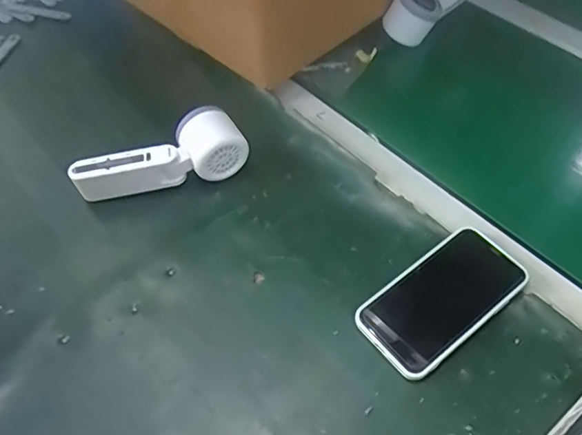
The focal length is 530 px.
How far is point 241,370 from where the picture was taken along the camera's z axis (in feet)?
1.399

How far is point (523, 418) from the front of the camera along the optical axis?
39.9 cm

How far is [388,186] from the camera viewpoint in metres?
0.527

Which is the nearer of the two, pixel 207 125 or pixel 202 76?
pixel 207 125

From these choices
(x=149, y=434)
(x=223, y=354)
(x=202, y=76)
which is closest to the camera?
(x=149, y=434)

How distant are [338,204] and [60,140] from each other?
17.44 inches

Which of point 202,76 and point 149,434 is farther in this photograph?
point 202,76

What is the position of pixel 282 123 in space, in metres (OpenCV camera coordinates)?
(-0.009, -0.103, 0.576)

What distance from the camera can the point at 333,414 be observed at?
1.316 ft

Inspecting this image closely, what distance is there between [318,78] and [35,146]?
39.6 centimetres

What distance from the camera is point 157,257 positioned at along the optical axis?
48.4cm

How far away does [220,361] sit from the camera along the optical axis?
431 mm

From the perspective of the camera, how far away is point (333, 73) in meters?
0.648

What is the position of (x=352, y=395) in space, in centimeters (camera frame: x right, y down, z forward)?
(4.8, 13.7, 40.7)

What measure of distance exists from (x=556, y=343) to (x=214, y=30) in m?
0.464

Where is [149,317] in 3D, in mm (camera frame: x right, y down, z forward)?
(-122, 86, 454)

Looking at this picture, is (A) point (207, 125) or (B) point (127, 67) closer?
(A) point (207, 125)

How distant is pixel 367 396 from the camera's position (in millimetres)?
407

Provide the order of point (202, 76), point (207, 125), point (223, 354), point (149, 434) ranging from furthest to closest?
point (202, 76)
point (207, 125)
point (223, 354)
point (149, 434)

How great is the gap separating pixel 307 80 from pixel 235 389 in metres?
0.371

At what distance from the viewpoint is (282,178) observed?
0.543 metres

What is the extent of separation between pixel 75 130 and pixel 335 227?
440 mm

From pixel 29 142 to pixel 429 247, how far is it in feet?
1.780
